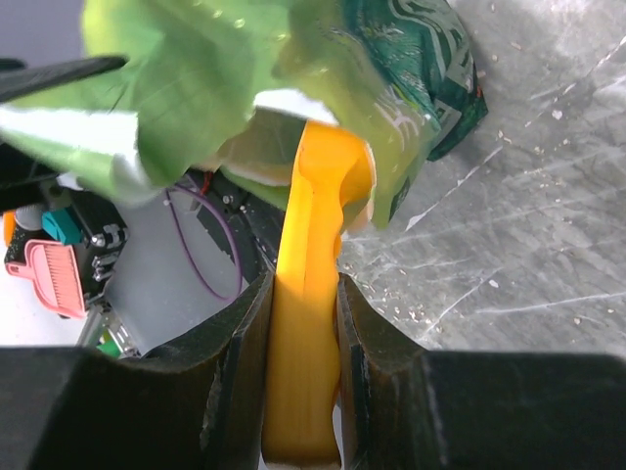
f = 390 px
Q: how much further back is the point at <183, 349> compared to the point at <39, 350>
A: 4.2 cm
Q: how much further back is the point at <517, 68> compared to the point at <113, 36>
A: 12.0 cm
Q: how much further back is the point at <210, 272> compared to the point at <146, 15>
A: 38.5 cm
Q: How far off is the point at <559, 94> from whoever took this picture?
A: 27.2 cm
